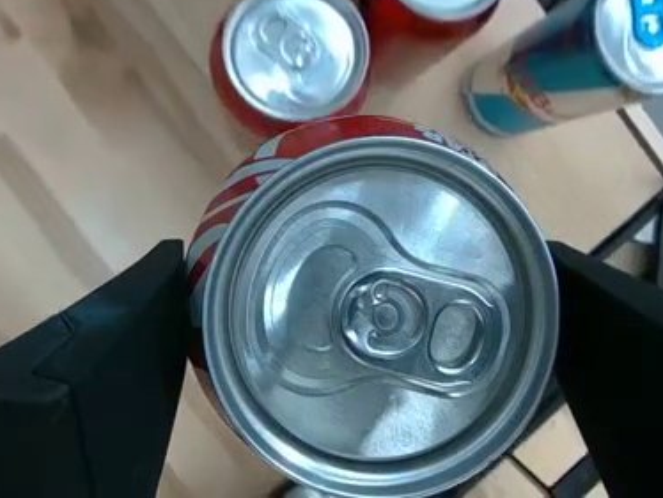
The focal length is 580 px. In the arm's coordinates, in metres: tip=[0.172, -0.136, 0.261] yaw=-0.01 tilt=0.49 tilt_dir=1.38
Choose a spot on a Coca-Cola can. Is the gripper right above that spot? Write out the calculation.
Coca-Cola can: at (374, 287)
Spot straight below the gripper: (381, 272)
Offset right in the picture ≈ -0.005 m
Offset up in the picture ≈ -0.001 m
Picture right, in the arm's axes = (cos(yaw), sin(yaw)) = (cos(-0.01), sin(-0.01)) = (1.000, -0.010)
Picture up, in the arm's axes = (-sin(yaw), cos(yaw)) = (0.010, 1.000)
Move = offset right * picture right + offset up * picture up = -0.005 * (1.000, -0.010) + (-0.001) * (0.010, 1.000) = (-0.005, -0.001) m
New position = tip + move = (0.172, -0.136) + (-0.005, -0.001) = (0.167, -0.137) m
Distance to move = sqrt((-0.005)^2 + (-0.001)^2) = 0.005 m
Lined up (within 0.02 m)? 0.005 < 0.02, so yes
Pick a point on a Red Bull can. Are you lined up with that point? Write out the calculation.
Red Bull can: at (616, 52)
Spot straight below the gripper: (381, 272)
Offset right in the picture ≈ 0.110 m
Offset up in the picture ≈ 0.079 m
Picture right, in the arm's axes = (cos(yaw), sin(yaw)) = (cos(-0.01), sin(-0.01)) = (1.000, -0.010)
Picture up, in the arm's axes = (-sin(yaw), cos(yaw)) = (0.010, 1.000)
Move = offset right * picture right + offset up * picture up = 0.110 * (1.000, -0.010) + 0.079 * (0.010, 1.000) = (0.111, 0.078) m
New position = tip + move = (0.172, -0.136) + (0.111, 0.078) = (0.283, -0.058) m
Distance to move = sqrt(0.111^2 + 0.078^2) = 0.136 m
Lined up (within 0.02 m)? 0.136 >= 0.02, so no
